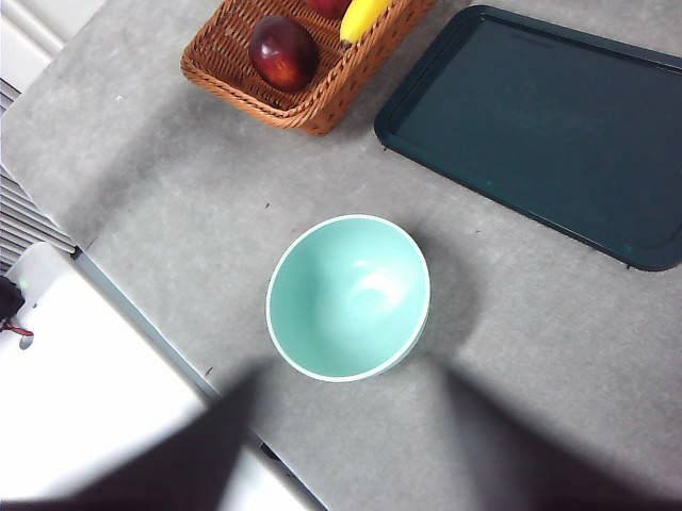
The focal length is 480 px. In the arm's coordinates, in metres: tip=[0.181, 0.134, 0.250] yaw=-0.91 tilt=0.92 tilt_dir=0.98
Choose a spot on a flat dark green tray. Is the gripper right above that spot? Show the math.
Flat dark green tray: pixel (544, 118)
Spot straight below the gripper: (481, 454)
Error right in the picture ≈ 0.078 m
Error up in the picture ≈ 0.246 m
Picture right, in the arm's axes = (cos(yaw), sin(yaw)) = (cos(-0.91), sin(-0.91)) = (0.614, -0.790)
Picture up, in the arm's axes = (-sin(yaw), cos(yaw)) = (0.790, 0.614)
Move = error right · picture right + error up · picture up = 0.078 · (0.614, -0.790) + 0.246 · (0.790, 0.614) = (0.242, 0.089) m
New position = tip + move = (0.181, 0.134) + (0.242, 0.089) = (0.423, 0.223) m
Length of the move = √(0.242² + 0.089²) = 0.258 m
Lined up (within 0.02 m)? 0.258 ≥ 0.02, so no
